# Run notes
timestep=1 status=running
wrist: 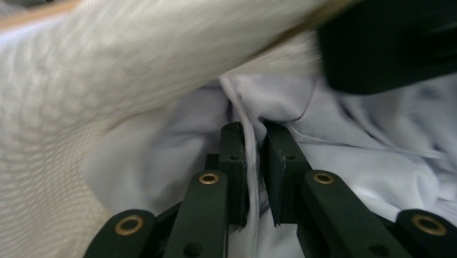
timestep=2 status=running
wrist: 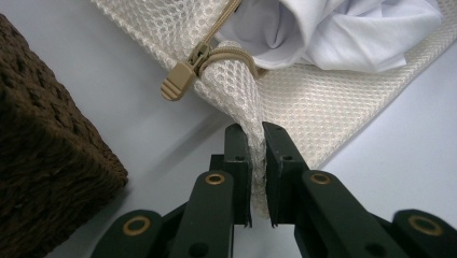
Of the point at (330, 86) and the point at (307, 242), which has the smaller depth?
The point at (307, 242) is closer to the camera.
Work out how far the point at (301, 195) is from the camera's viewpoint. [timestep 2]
I'd estimate 6.7 cm.
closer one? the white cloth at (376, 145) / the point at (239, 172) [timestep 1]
The point at (239, 172) sits closer.
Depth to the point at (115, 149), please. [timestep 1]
The depth is 9.6 cm.
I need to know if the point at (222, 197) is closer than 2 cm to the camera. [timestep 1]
no
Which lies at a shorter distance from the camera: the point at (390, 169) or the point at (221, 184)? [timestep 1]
It's the point at (221, 184).
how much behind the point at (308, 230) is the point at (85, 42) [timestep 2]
The point at (85, 42) is farther by 8.9 cm.
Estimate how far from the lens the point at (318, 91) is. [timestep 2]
Depth: 14.8 cm.
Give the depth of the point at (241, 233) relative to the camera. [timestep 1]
Depth: 8.3 cm.
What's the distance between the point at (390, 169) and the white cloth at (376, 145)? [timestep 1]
Somewhere around 1.3 cm.
